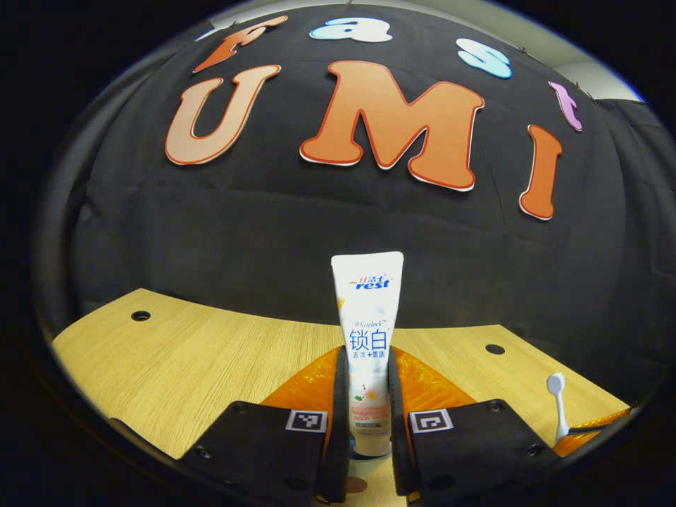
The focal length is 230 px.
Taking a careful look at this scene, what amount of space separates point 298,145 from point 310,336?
380mm

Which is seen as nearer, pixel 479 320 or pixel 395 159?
pixel 395 159

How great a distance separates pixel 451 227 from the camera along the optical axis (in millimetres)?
387

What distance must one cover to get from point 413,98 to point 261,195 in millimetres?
352

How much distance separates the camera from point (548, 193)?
362mm

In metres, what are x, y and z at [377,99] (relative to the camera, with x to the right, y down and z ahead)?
(0.059, -0.320, 0.316)

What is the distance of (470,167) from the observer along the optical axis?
13.83 inches

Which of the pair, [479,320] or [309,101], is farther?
[479,320]

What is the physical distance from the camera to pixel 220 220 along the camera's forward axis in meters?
0.373

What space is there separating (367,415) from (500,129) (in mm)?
591

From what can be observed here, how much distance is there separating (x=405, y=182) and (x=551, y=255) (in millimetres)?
480

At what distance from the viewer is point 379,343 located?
115 mm

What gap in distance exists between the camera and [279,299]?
0.421 meters

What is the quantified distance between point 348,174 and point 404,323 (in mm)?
348

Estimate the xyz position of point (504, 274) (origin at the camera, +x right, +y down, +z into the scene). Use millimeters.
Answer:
(385, 54, 418)

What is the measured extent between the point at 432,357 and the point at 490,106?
2.043ft

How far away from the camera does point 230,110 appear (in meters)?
0.313

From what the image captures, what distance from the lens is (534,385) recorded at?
0.198 metres

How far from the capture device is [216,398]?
185 mm

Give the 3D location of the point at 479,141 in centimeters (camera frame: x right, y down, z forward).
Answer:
(27.5, -26.4, 33.5)
